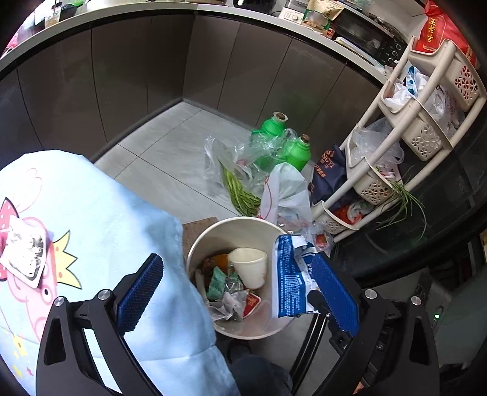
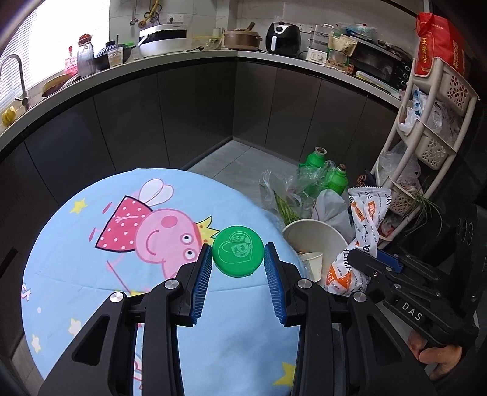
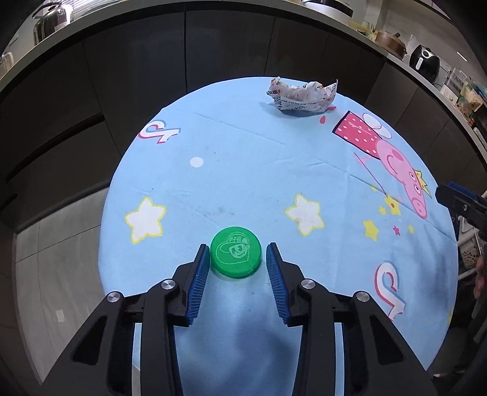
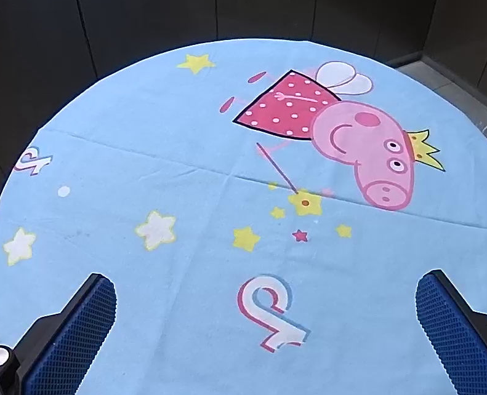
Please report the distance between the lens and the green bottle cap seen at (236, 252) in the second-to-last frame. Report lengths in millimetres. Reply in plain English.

From the look of it, the green bottle cap seen at (236, 252) in the second-to-last frame is 127 millimeters from the camera.

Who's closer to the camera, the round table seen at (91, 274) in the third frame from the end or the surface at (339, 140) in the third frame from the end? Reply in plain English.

In the comparison between the round table seen at (91, 274) in the third frame from the end and the surface at (339, 140) in the third frame from the end, the closer to the camera is the round table seen at (91, 274) in the third frame from the end.

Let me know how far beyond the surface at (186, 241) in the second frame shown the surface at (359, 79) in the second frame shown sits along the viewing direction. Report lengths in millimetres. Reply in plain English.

The surface at (359, 79) in the second frame shown sits deeper in the scene than the surface at (186, 241) in the second frame shown, by 441 millimeters.

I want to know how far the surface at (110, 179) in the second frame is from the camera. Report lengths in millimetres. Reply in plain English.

The surface at (110, 179) in the second frame appears at a camera distance of 364 millimeters.

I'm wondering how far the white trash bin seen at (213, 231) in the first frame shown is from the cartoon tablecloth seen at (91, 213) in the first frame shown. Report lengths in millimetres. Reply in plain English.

The white trash bin seen at (213, 231) in the first frame shown lies at a distance from the cartoon tablecloth seen at (91, 213) in the first frame shown of about 188 millimeters.

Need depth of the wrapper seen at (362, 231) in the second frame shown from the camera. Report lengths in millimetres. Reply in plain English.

The distance between the camera and the wrapper seen at (362, 231) in the second frame shown comes out to 167 millimeters.

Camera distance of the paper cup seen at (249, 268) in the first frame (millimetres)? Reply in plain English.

The camera sees the paper cup seen at (249, 268) in the first frame at a depth of 374 millimeters.

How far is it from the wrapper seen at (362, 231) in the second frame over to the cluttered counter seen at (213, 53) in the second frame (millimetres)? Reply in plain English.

The actual distance between the wrapper seen at (362, 231) in the second frame and the cluttered counter seen at (213, 53) in the second frame is close to 1207 millimeters.

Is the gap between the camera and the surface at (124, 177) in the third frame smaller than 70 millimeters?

no

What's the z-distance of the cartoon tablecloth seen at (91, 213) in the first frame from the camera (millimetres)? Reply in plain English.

From the look of it, the cartoon tablecloth seen at (91, 213) in the first frame is 152 millimeters from the camera.

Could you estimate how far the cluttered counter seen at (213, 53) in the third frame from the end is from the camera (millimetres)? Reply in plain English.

From the lens, the cluttered counter seen at (213, 53) in the third frame from the end is about 852 millimeters away.

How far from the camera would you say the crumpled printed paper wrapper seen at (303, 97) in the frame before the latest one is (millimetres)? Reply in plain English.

The camera is separated from the crumpled printed paper wrapper seen at (303, 97) in the frame before the latest one by 220 millimeters.

